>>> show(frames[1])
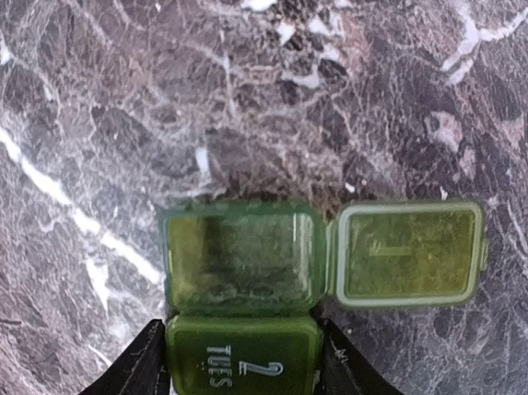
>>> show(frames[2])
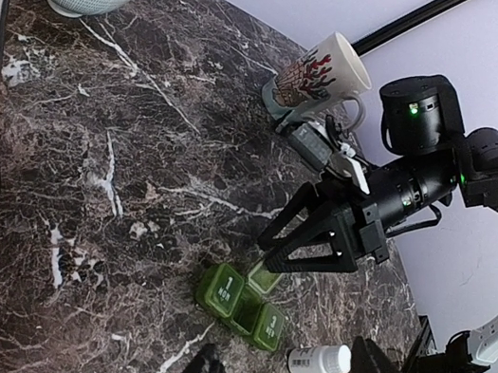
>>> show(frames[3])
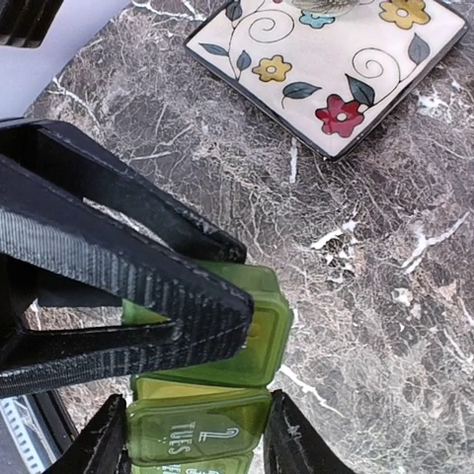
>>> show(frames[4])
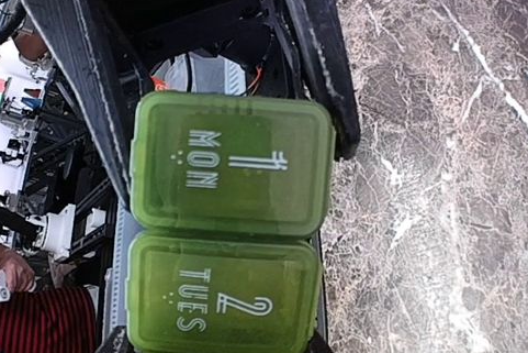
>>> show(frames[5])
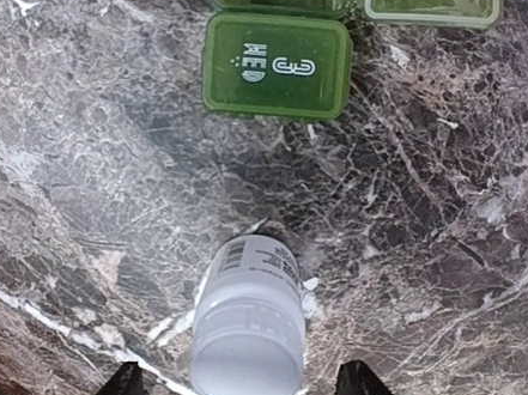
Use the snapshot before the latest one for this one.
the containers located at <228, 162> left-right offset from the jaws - 0.3cm right
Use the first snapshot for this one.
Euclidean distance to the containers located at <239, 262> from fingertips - 3.5cm
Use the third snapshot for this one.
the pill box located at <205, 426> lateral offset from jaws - 0.2cm right
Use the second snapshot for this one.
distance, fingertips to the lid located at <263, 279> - 19.4cm
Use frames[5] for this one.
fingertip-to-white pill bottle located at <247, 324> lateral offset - 0.1cm right
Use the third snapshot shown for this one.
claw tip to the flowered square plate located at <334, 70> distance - 27.7cm
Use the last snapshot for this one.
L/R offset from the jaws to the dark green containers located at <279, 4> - 1.1cm right
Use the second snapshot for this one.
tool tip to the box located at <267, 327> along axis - 12.8cm
